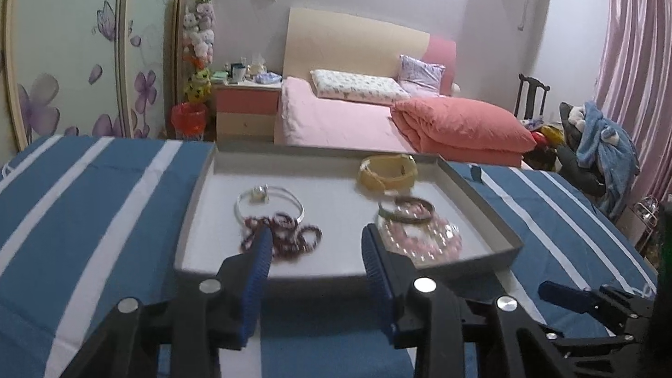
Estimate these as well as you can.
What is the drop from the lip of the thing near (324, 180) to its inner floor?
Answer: ~1.2 inches
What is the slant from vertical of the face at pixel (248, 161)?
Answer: ~40 degrees
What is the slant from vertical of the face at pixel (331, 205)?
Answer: ~90 degrees
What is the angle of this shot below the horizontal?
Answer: ~32 degrees
